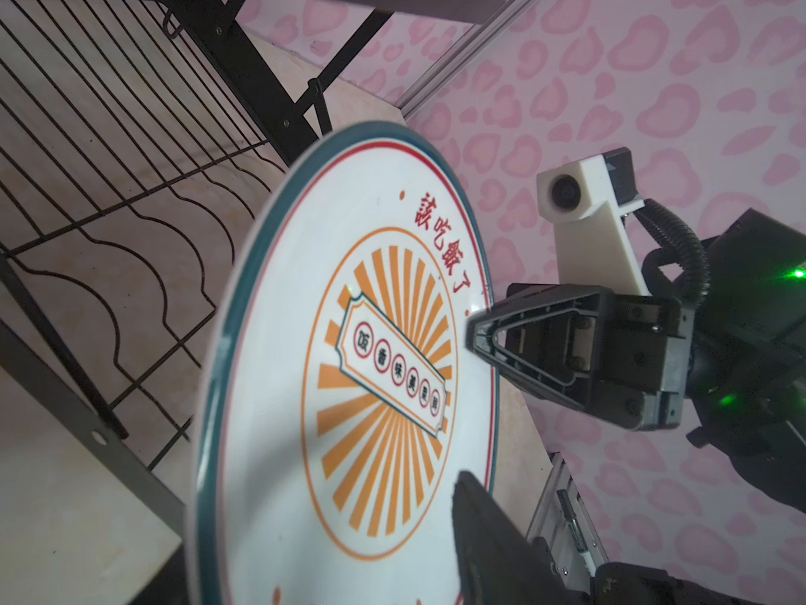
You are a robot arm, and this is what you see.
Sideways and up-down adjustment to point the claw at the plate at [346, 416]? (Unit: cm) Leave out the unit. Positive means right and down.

[-0.1, -1.0]

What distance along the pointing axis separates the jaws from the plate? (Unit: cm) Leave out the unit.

1.6

